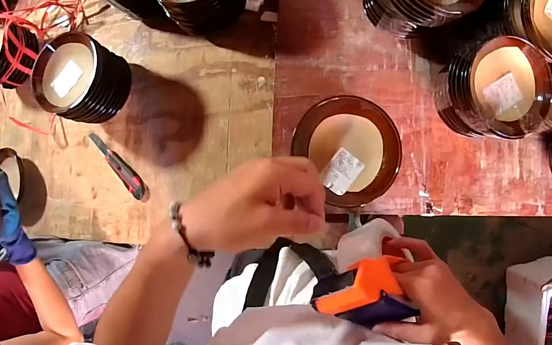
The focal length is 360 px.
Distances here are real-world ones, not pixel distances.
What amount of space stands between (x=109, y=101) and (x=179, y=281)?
21.09 inches

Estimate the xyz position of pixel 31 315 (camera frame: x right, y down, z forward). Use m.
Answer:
(-0.483, 0.258, 0.537)

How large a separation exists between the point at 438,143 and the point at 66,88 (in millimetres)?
794

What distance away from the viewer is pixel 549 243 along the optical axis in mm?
1393

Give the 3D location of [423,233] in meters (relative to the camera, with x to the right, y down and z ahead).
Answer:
(0.679, 0.277, 1.546)

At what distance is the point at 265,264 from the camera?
55.7 centimetres

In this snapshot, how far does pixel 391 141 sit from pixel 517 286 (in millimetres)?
1076

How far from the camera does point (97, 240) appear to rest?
79.9 cm

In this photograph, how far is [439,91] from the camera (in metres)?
0.647

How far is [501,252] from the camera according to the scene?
4.614 feet

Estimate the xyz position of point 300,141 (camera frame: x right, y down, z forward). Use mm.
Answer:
(36, -45, 522)

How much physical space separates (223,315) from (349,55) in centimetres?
56.9

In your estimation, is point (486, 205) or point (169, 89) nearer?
point (486, 205)

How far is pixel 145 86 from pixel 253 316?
62.4 centimetres

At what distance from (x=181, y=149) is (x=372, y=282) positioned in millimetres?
588

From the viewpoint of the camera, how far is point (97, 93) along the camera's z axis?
637mm

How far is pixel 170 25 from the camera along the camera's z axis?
31.81 inches

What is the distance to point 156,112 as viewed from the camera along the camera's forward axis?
804 mm

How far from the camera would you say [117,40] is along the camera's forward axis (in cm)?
83.5
